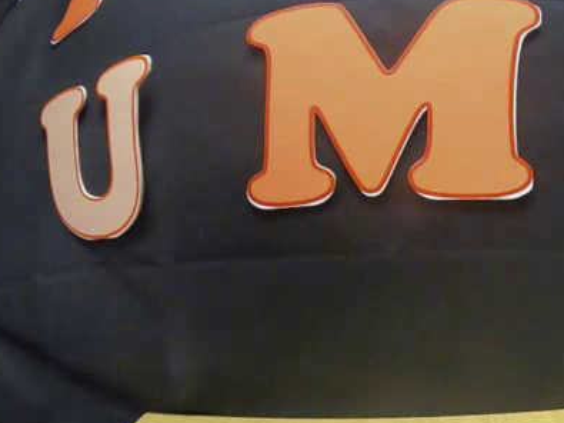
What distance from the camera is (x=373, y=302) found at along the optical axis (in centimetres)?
61.3

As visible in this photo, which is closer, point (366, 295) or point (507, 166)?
point (507, 166)

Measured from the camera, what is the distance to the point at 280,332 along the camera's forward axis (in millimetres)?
670

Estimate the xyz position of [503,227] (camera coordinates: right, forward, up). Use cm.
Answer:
(27.6, 53.5, -1.8)

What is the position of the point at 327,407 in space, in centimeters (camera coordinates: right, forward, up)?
(5.7, 68.2, -34.9)

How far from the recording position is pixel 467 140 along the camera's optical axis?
52.6cm

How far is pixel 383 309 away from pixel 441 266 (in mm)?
107

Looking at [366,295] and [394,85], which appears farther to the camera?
[366,295]

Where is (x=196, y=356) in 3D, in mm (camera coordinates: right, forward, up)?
(-155, 732, -249)

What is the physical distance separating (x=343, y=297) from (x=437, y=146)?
0.260 meters

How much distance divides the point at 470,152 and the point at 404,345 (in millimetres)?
317

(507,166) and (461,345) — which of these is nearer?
(507,166)

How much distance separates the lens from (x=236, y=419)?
2.438 feet

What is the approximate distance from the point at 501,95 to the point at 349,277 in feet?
1.085

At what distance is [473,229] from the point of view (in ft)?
1.795

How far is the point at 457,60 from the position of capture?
20.19 inches

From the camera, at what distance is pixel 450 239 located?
1.836 ft

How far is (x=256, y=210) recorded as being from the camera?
635 mm

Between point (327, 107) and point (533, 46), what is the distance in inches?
10.28

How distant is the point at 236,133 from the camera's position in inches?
24.43

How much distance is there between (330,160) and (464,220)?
19.2 centimetres
